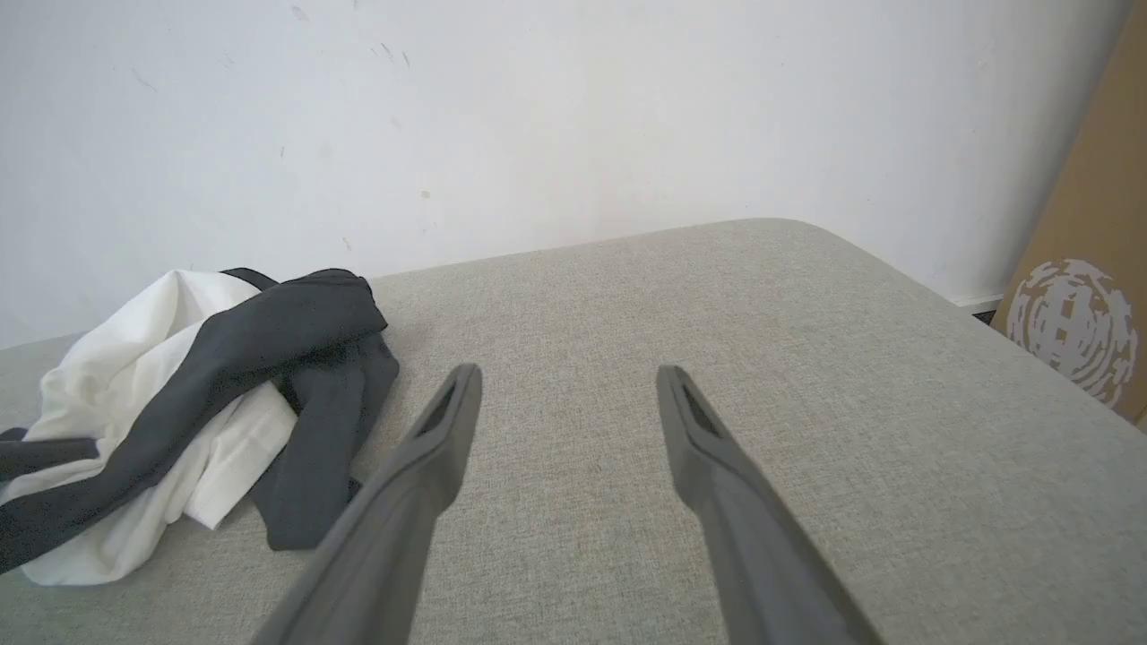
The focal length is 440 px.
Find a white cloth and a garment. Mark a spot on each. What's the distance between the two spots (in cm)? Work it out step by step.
White cloth: at (121, 361), depth: about 23.4 cm
Garment: at (336, 386), depth: about 23.7 cm
Gap in the image plane: about 12.3 cm
Depth gap = 23.7 - 23.4 = 0.3 cm
Straight-line distance = sqrt(gap in the image plane^2 + depth gap^2) = sqrt(12.3^2 + 0.3^2) = 12.3 cm
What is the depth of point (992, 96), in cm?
55.7
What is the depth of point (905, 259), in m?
0.687
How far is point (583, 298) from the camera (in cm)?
34.8
